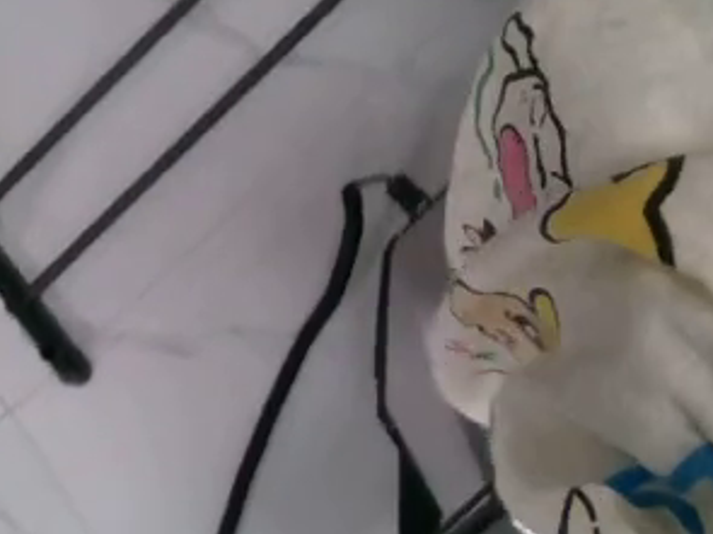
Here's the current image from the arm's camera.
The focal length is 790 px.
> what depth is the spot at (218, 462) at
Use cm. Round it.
Estimated at 96 centimetres.
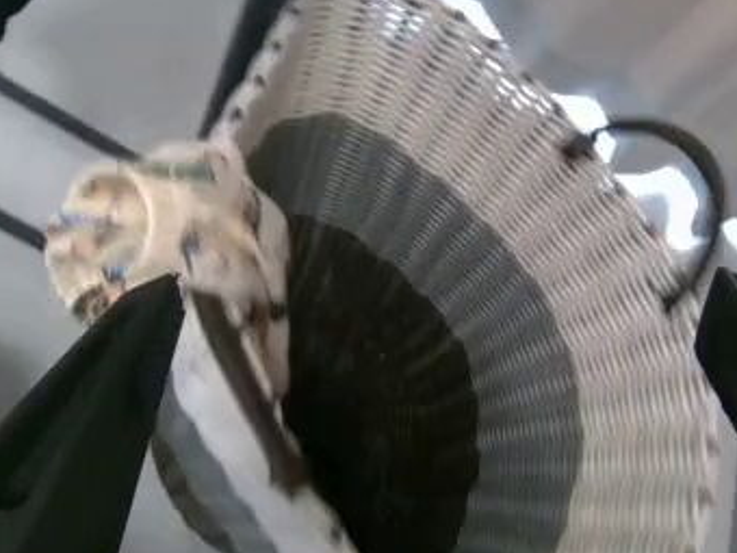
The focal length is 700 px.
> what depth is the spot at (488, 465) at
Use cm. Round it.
Estimated at 69 centimetres.
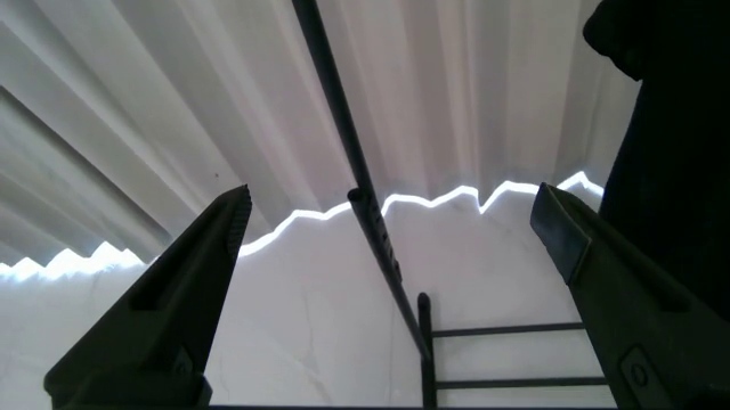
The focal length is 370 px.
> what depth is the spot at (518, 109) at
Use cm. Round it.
Estimated at 106 centimetres.
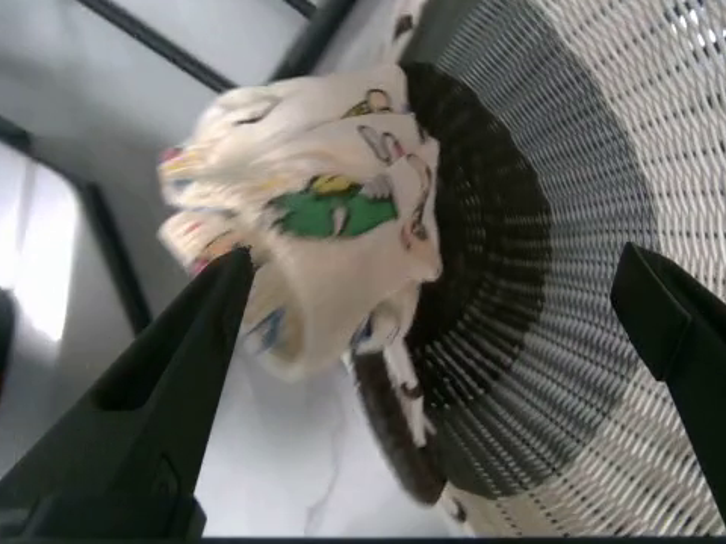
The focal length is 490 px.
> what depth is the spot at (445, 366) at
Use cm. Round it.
Estimated at 63 centimetres.
